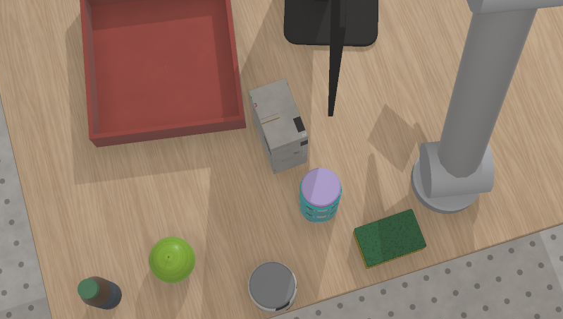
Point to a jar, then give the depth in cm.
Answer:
(273, 287), 118.3 cm

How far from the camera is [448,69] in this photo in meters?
1.384

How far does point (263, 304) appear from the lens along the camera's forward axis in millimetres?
1177

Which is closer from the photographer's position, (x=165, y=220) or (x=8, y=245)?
(x=165, y=220)

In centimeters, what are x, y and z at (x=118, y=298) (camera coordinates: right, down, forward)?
(-26.7, 22.8, 127.3)

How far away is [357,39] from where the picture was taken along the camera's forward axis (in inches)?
54.77

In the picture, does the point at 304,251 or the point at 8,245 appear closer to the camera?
the point at 304,251

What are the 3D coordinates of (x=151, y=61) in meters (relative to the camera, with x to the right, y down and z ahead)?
(-0.234, -0.177, 1.396)

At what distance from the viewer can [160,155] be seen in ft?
4.445

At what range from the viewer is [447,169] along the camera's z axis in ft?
3.919

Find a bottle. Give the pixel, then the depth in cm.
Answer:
(99,293), 118.5 cm

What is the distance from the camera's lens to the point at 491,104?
1023 mm

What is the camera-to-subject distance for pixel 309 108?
53.98 inches

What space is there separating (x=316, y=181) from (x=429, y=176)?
180 mm

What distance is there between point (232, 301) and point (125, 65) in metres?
0.463

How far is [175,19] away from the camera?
1415 millimetres

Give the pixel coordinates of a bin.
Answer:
[159, 63]

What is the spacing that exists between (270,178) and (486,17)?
0.554 meters

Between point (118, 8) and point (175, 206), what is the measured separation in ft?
1.264

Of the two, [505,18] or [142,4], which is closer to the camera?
[505,18]
